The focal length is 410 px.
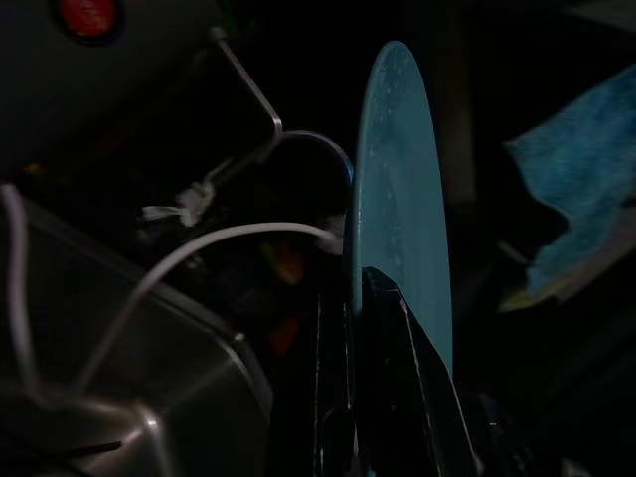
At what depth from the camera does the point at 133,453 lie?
1.864 feet

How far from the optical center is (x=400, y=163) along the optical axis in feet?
0.641

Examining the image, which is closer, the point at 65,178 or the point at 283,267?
the point at 65,178

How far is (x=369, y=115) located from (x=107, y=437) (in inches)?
23.76

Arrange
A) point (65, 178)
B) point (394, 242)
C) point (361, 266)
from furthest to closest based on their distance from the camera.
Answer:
point (65, 178) → point (394, 242) → point (361, 266)

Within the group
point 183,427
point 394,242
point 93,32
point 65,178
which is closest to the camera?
point 394,242

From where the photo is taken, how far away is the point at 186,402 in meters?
0.623

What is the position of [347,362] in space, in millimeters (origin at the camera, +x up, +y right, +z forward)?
(-23, 5, 72)

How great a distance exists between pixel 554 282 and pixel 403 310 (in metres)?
0.692

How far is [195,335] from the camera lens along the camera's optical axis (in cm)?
60.2

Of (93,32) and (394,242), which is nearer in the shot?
(394,242)

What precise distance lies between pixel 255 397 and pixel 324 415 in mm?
615

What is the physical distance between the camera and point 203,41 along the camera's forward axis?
0.333 metres

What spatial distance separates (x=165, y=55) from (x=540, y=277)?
55.5 centimetres

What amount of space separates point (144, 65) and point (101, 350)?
9.17 inches

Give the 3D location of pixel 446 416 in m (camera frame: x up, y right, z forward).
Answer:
(-0.030, 0.020, 0.064)

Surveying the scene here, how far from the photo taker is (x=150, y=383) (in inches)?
23.68

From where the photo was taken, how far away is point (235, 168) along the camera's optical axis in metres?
0.528

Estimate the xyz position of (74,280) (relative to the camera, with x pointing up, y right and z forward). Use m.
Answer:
(-0.053, -0.262, 0.432)

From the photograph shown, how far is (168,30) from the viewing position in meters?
0.307

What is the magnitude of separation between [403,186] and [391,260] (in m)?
0.039

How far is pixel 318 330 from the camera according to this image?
77 mm

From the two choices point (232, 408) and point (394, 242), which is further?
point (232, 408)
